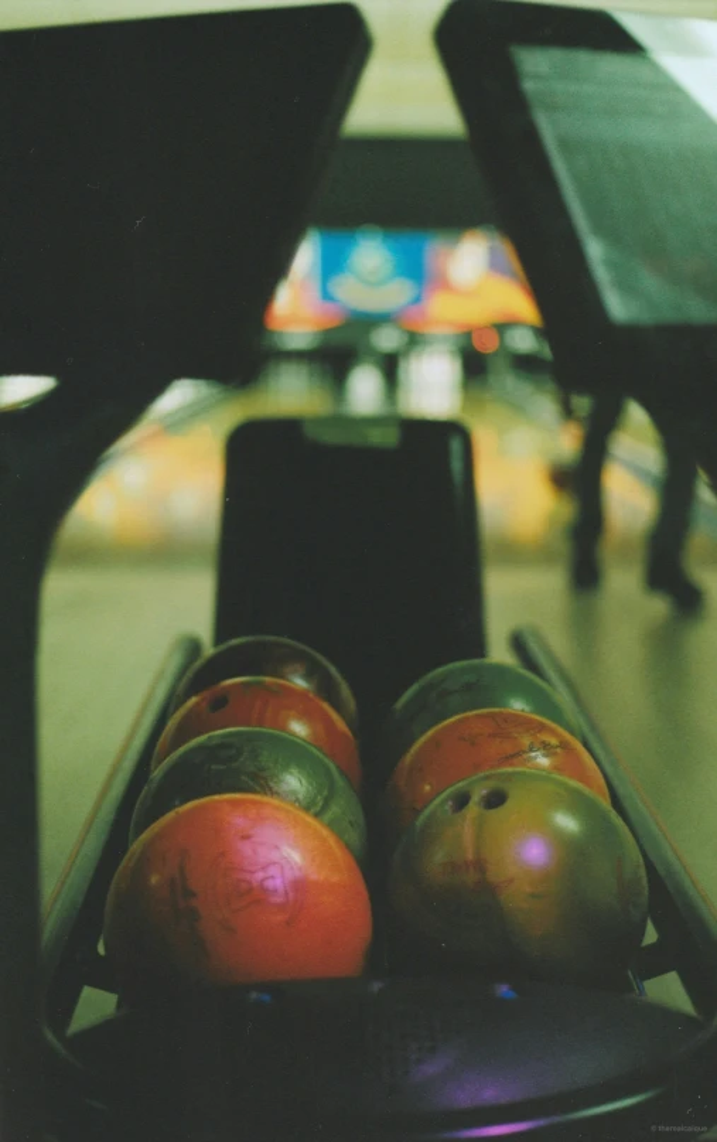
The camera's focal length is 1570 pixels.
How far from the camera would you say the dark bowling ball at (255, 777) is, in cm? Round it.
140 cm

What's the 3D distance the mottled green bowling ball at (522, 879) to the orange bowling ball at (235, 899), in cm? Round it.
24 cm

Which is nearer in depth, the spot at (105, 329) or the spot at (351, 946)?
The spot at (105, 329)

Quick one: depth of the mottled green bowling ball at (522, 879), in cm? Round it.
133 cm

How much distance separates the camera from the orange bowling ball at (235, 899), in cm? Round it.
131 cm

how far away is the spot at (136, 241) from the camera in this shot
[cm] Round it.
119 cm

